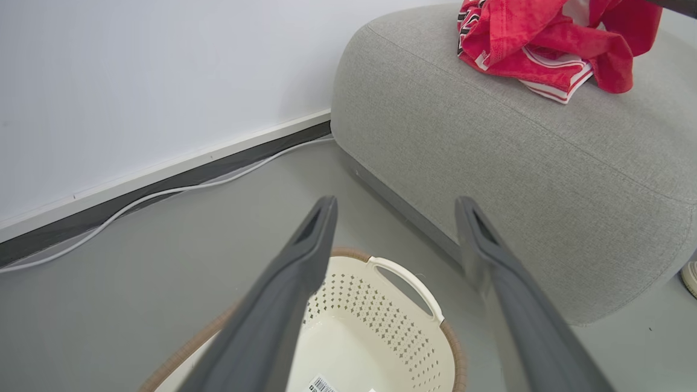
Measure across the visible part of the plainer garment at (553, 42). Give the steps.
True size ≈ 20.9 cm
Edge pixels: (458, 42), (653, 42)
Size in pixels = 653 − 458 = 195 px
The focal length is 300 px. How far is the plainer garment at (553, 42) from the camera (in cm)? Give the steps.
Depth = focal length × true size ÷ size in pixels = 300 × 20.9 ÷ 195 = 32.2 cm
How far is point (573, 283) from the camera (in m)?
0.33
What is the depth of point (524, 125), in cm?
31.8
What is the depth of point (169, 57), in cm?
37.3
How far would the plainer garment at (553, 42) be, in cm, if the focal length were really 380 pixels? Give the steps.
Depth = focal length × true size ÷ size in pixels = 380 × 20.9 ÷ 195 = 40.7 cm
